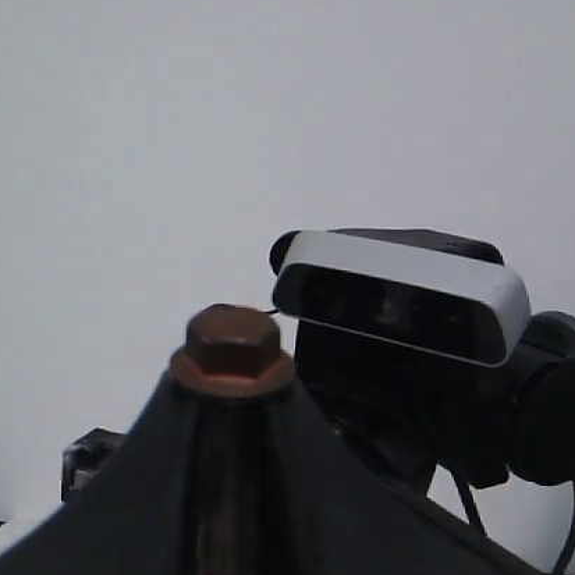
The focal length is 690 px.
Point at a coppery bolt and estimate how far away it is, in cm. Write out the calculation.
Position in the image: (230, 340)
Opposite edges: (186, 337), (281, 344)
Size in the image = √((281 − 186)² + (344 − 337)²) = 95 px
Physical size ≈ 1.5 cm
Depth = focal length × physical size ÷ size in the image = 690 × 1.5 ÷ 95 = 10.9 cm
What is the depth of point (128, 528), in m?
0.07
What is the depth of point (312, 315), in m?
0.23
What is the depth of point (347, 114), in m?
0.68
